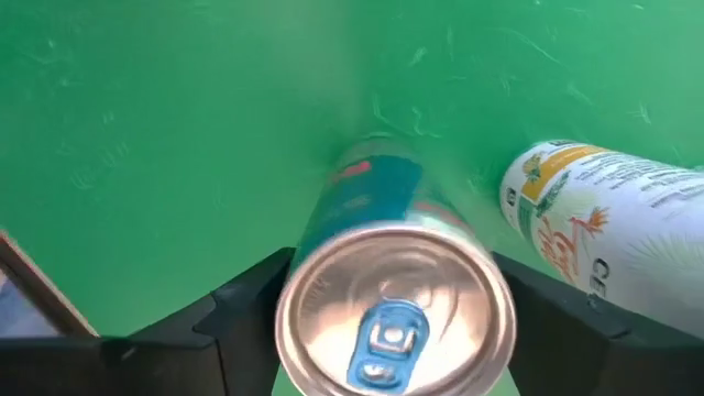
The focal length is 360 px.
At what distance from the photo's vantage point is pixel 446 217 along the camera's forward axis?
0.270 ft

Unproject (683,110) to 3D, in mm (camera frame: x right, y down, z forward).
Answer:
(173, -48, 186)

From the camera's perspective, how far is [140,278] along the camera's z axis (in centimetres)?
22.9

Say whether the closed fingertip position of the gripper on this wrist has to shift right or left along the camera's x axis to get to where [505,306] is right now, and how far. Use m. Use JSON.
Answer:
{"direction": "right", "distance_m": 0.023}

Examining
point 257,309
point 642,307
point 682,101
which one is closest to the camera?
point 257,309

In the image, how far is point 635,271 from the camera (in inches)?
3.79

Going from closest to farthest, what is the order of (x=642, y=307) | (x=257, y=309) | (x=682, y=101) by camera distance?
(x=257, y=309)
(x=642, y=307)
(x=682, y=101)

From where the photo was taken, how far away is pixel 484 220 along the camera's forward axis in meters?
0.207

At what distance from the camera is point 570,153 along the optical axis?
160 millimetres

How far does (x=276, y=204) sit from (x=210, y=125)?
57mm

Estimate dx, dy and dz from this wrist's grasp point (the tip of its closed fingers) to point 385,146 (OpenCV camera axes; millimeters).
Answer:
(6, -47, 76)

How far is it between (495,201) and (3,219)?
0.301 m

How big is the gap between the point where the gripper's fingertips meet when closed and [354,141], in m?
0.103

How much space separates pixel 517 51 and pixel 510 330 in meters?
0.155

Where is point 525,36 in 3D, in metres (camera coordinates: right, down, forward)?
(0.086, -0.083, 0.179)

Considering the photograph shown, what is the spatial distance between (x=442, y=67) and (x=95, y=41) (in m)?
0.185

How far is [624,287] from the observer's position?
0.328 ft

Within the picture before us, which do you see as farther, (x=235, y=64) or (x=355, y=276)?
(x=235, y=64)

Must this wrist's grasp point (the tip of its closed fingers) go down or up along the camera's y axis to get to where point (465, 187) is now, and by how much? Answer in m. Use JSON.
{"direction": "up", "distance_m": 0.027}

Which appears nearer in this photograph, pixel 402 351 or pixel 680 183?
pixel 402 351

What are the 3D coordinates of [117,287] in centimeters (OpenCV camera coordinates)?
(-15.6, 5.7, 23.1)

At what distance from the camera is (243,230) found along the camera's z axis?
215 mm

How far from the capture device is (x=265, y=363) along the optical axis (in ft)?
0.257

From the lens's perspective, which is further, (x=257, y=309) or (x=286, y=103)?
(x=286, y=103)

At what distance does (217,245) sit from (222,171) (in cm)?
4.8

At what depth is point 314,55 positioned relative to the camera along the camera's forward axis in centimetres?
18.5

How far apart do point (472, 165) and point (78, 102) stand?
0.733 ft
